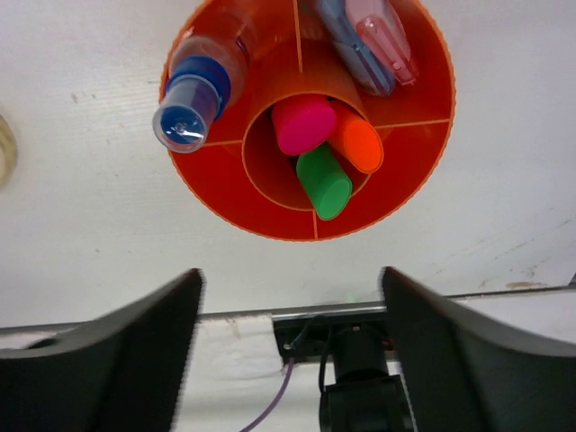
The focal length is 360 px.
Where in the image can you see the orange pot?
(271, 202)

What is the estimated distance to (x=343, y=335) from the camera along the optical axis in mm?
413

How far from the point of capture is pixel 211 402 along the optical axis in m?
0.573

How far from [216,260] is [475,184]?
0.262 metres

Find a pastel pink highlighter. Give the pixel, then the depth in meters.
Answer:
[387, 46], 0.157 meters

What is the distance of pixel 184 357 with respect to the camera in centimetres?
11.8

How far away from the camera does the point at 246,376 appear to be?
52.2cm

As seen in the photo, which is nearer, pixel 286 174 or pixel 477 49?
pixel 286 174

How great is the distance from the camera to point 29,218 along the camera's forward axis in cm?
33.0

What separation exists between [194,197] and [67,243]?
0.148m

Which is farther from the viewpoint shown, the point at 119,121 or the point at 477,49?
the point at 119,121

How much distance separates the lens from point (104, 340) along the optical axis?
7.2 centimetres

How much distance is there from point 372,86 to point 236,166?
0.345ft

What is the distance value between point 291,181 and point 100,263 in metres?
0.276

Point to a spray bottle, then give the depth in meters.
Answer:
(193, 90), 0.118 meters

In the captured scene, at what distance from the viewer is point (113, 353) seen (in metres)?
0.072

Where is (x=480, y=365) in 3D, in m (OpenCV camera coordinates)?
(0.035, 0.027, 0.066)

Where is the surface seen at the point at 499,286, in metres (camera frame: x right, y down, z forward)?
(0.238, 0.076, 0.409)

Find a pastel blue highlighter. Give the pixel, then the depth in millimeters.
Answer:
(346, 40), 168 millimeters

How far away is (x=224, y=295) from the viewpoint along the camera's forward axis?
408 mm

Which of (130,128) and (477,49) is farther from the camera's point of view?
(130,128)
